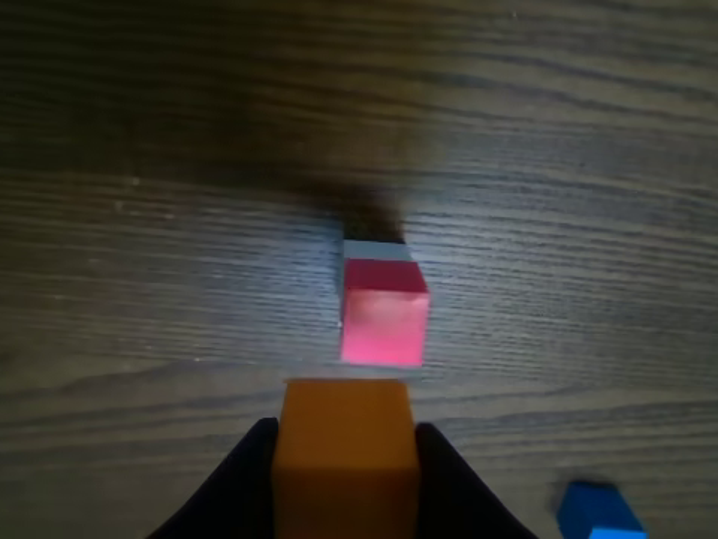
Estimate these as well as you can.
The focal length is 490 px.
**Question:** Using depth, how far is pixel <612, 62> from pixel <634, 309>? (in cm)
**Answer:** 10

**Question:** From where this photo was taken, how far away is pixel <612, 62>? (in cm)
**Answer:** 18

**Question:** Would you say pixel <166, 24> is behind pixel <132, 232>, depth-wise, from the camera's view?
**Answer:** nope

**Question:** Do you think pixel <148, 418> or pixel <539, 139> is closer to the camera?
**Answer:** pixel <539, 139>

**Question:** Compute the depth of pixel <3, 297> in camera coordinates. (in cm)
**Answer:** 20

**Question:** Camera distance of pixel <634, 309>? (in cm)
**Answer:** 21

